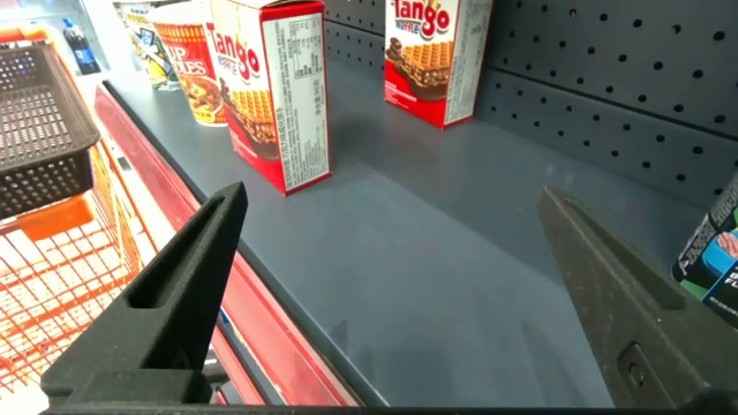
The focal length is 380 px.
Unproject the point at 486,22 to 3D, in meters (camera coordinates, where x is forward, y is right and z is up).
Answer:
(0.328, 0.103, 0.163)

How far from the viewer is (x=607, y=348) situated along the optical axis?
8.9 centimetres

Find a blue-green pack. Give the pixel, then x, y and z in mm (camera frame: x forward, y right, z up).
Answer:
[717,256], at (199, 185, -25)

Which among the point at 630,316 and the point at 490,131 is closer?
the point at 630,316

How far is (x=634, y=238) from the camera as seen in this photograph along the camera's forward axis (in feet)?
0.831

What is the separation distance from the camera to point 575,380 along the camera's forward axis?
179 millimetres

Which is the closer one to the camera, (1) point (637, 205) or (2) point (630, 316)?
(2) point (630, 316)

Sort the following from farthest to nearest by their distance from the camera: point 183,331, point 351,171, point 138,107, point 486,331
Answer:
point 138,107 → point 351,171 → point 486,331 → point 183,331

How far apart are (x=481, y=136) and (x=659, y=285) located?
0.291 meters

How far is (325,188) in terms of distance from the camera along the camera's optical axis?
29.2cm

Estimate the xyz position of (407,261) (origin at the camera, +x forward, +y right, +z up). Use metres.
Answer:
(0.236, 0.025, -0.032)

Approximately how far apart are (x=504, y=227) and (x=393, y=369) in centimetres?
12.8

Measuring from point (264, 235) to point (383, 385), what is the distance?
0.127 m

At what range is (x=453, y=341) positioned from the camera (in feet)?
0.637

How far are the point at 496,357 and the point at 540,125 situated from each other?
9.35 inches

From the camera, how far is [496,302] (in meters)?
0.212

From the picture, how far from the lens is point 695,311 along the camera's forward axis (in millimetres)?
76

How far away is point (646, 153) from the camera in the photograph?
289 millimetres
